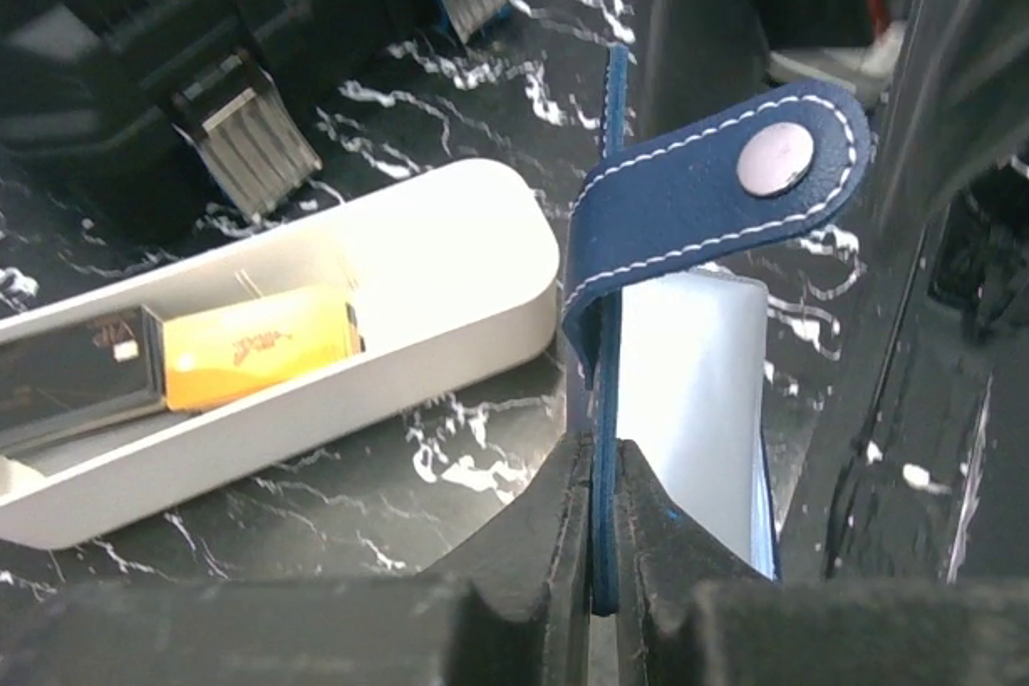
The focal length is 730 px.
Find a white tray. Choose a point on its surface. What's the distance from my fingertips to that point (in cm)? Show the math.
Where the fingertips would meet: at (598, 450), depth ≈ 14.9 cm
White tray: at (443, 249), depth ≈ 47.3 cm
Ahead = object depth - fingertip depth = 47.3 - 14.9 = 32.4 cm
Right of the fingertips ≈ -10.7 cm
Down from the fingertips ≈ -9.3 cm
Straight-line distance = √(ahead² + right² + down²) = √(32.4² + (-10.7)² + (-9.3)²) = 35.4 cm
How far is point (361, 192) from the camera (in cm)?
51.6
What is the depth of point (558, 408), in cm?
45.0
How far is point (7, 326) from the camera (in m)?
0.37
